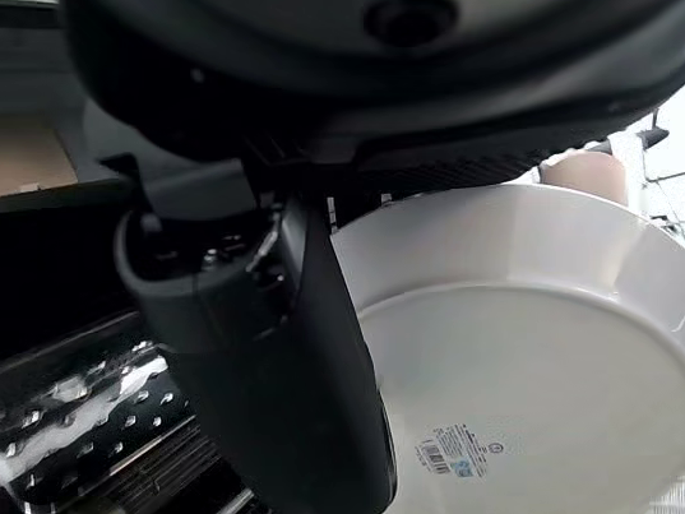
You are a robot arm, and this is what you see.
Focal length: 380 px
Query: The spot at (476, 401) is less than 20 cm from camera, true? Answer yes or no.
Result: yes
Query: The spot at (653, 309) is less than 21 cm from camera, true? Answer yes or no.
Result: yes
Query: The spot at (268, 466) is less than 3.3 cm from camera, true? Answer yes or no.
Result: no
